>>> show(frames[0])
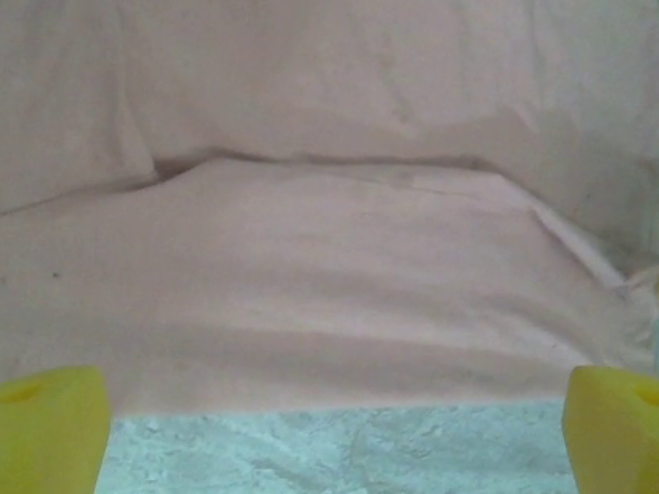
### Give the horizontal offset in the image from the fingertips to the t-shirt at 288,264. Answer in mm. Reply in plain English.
Close to 21 mm left.

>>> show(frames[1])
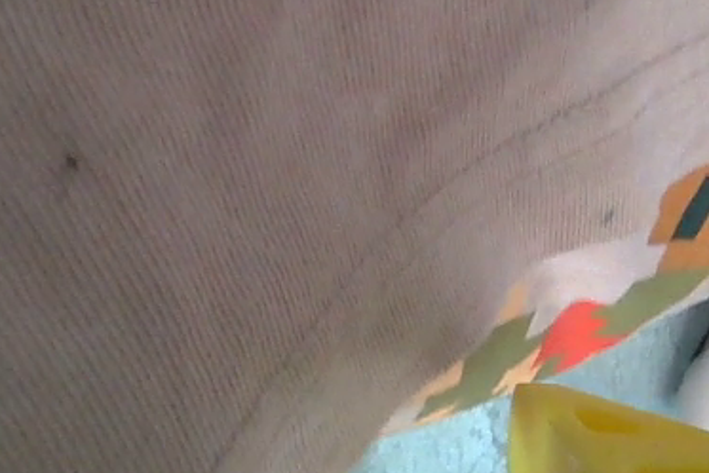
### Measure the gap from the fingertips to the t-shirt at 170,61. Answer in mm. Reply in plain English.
Looks like 52 mm.

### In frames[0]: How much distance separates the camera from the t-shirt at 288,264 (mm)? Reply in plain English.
It's 287 mm away.

